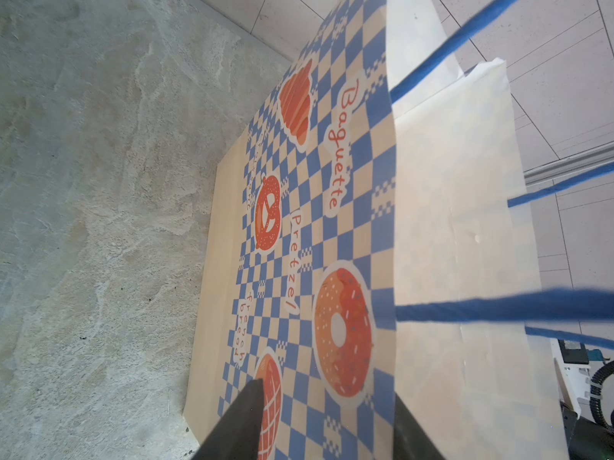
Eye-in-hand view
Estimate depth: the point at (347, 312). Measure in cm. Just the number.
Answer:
9.0
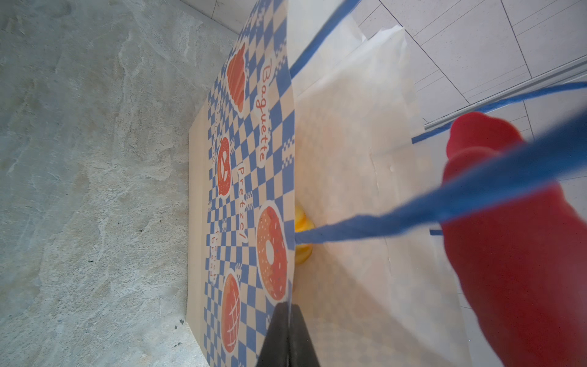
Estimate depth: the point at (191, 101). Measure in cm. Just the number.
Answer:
34.7
